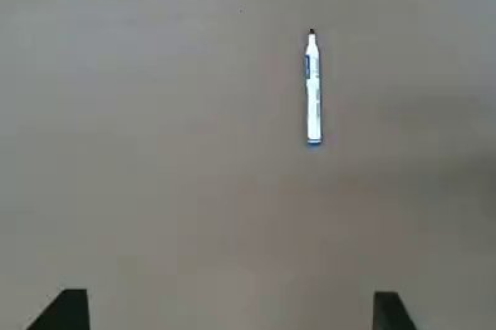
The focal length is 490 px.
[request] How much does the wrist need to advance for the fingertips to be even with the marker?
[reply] About 429 mm.
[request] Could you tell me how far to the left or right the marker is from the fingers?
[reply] Right: 62 mm.
